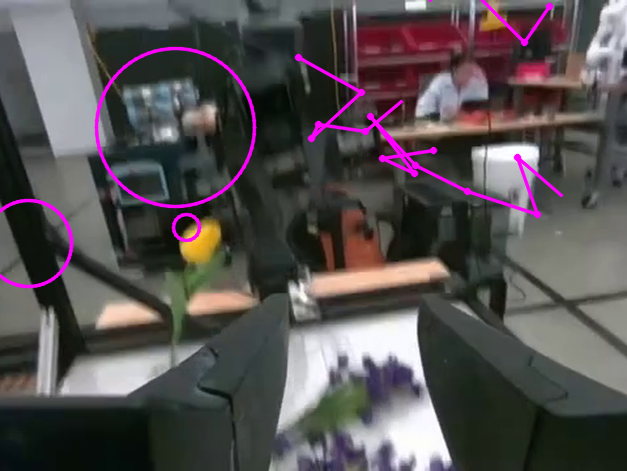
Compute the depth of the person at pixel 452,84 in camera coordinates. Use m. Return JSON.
{"estimate_m": 3.48}
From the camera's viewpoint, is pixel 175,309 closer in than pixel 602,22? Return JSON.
{"estimate": true}
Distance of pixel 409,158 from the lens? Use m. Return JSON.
{"estimate_m": 3.81}
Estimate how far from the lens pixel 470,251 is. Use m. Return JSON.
{"estimate_m": 2.42}
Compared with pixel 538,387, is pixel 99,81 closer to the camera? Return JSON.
{"estimate": false}
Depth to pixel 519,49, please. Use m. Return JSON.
{"estimate_m": 4.33}
